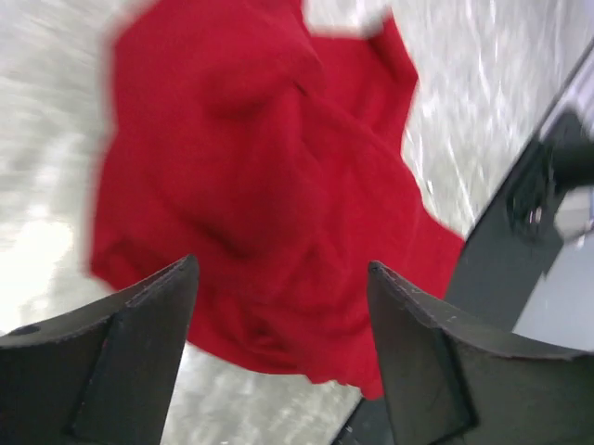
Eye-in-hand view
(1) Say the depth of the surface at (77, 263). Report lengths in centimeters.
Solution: about 23.5 centimetres
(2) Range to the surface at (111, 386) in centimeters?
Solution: about 8.2 centimetres
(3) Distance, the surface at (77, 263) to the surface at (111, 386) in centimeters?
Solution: about 18.4 centimetres
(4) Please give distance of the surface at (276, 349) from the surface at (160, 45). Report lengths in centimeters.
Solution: about 21.6 centimetres
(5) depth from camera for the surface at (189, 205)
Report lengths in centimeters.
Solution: about 22.3 centimetres
